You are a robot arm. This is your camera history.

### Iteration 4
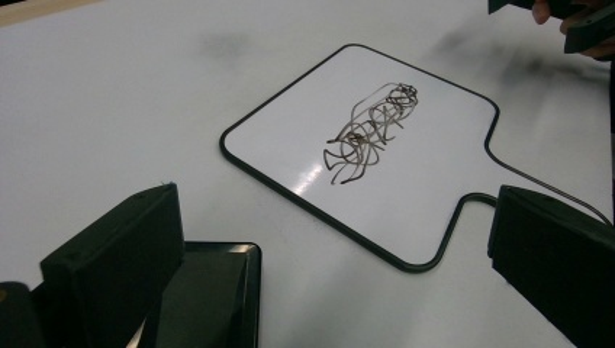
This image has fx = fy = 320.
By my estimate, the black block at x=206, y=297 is 12.8 cm from the camera.

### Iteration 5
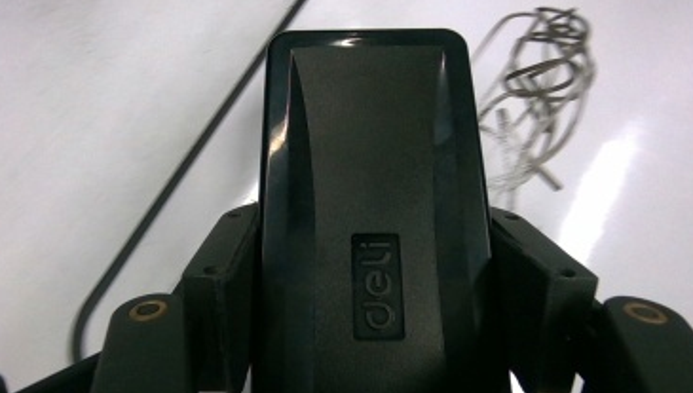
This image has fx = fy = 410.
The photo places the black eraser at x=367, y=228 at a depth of 7.9 cm.

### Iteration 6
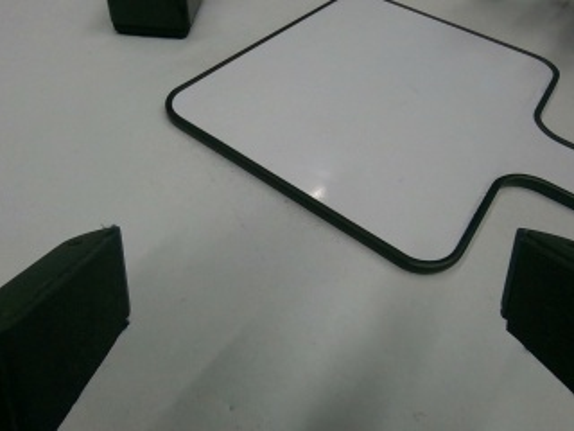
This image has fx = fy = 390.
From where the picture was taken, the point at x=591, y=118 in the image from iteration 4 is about 29.7 cm away.
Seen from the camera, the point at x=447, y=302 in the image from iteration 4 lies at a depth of 16.6 cm.
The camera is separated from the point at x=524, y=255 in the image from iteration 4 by 7.6 cm.
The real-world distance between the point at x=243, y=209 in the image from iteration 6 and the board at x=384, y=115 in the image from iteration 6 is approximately 9.8 cm.
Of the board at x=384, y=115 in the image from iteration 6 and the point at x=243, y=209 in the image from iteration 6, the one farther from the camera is the board at x=384, y=115 in the image from iteration 6.
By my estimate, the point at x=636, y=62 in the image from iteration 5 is 13.6 cm from the camera.
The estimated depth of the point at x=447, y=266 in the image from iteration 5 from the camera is 7.7 cm.
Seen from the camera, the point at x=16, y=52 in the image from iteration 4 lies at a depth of 26.5 cm.
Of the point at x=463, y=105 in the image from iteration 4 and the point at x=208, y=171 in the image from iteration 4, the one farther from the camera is the point at x=463, y=105 in the image from iteration 4.
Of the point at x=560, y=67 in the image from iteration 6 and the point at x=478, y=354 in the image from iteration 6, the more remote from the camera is the point at x=560, y=67 in the image from iteration 6.
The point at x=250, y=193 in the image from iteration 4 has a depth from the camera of 19.7 cm.
